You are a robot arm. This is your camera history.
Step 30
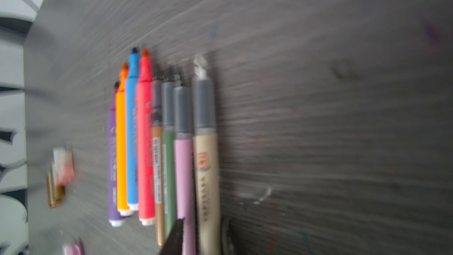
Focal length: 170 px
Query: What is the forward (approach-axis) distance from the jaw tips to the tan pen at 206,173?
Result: approx. 0.007 m
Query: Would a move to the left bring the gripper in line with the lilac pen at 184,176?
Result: yes
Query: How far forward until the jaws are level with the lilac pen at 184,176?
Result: approx. 0.018 m
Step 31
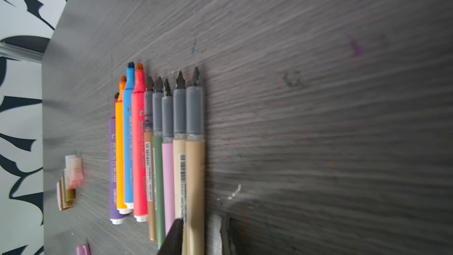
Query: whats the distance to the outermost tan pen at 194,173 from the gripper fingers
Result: approx. 0.027 m
